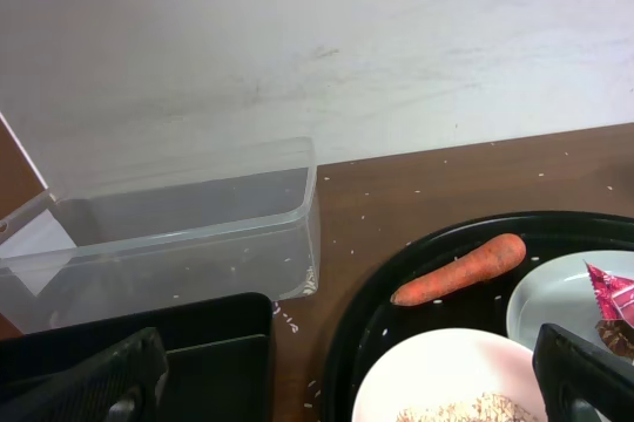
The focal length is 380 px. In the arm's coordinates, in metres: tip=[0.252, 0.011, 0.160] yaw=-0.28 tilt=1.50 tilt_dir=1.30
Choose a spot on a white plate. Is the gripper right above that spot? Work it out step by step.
White plate: at (552, 297)
Where the gripper would land: below the picture
Error right in the picture ≈ 0.138 m
Error up in the picture ≈ 0.163 m
Picture right, in the arm's axes = (cos(yaw), sin(yaw)) = (cos(-0.28), sin(-0.28)) = (0.961, -0.276)
Picture up, in the arm's axes = (-sin(yaw), cos(yaw)) = (0.276, 0.961)
Move = error right × picture right + error up × picture up = 0.138 × (0.961, -0.276) + 0.163 × (0.276, 0.961) = (0.178, 0.119) m
New position = tip + move = (0.252, 0.011) + (0.178, 0.119) = (0.430, 0.130) m
Distance to move = √(0.178² + 0.119²) = 0.214 m
Lined up (within 0.02 m)? 0.214 ≥ 0.02, so no
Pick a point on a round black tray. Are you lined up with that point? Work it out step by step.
Round black tray: at (559, 233)
Where the gripper would land: below the picture
Error right in the picture ≈ 0.184 m
Error up in the picture ≈ 0.251 m
Picture right, in the arm's axes = (cos(yaw), sin(yaw)) = (cos(-0.28), sin(-0.28)) = (0.961, -0.276)
Picture up, in the arm's axes = (-sin(yaw), cos(yaw)) = (0.276, 0.961)
Move = error right × picture right + error up × picture up = 0.184 × (0.961, -0.276) + 0.251 × (0.276, 0.961) = (0.246, 0.190) m
New position = tip + move = (0.252, 0.011) + (0.246, 0.190) = (0.498, 0.201) m
Distance to move = √(0.246² + 0.190²) = 0.311 m
Lined up (within 0.02 m)? 0.311 ≥ 0.02, so no
